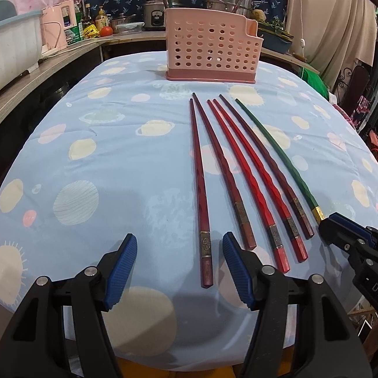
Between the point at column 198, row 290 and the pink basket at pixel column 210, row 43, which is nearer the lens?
point at column 198, row 290
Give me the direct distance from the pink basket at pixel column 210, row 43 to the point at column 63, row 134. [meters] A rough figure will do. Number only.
0.28
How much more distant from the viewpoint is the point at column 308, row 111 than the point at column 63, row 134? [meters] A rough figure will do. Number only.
0.08
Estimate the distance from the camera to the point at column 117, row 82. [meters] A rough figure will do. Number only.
0.28
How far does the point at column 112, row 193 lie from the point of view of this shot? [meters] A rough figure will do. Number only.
0.14
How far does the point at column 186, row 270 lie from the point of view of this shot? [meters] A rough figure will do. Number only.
0.11
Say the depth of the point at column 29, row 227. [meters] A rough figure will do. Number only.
0.12
